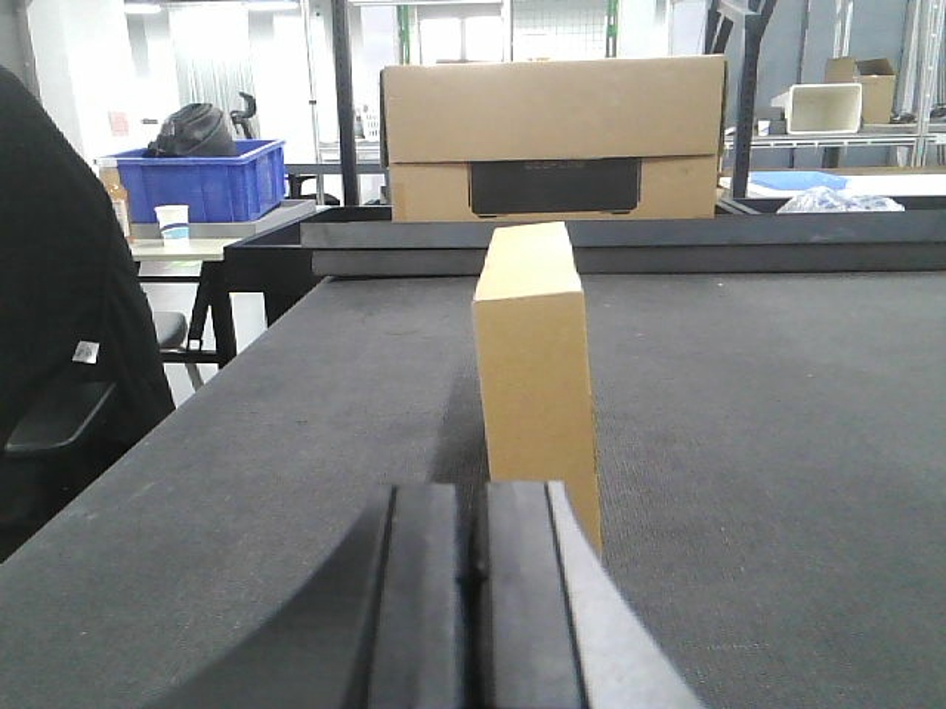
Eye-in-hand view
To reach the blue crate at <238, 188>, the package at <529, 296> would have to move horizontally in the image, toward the left.
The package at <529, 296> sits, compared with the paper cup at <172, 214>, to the right in the photo.
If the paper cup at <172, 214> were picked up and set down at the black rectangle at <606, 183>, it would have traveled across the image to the right.
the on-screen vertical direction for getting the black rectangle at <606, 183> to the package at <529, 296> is down
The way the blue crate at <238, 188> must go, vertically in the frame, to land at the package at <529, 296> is down.
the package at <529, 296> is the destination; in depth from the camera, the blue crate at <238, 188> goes closer
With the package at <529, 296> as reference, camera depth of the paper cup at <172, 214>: farther.
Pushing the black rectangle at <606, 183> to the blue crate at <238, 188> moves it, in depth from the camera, farther
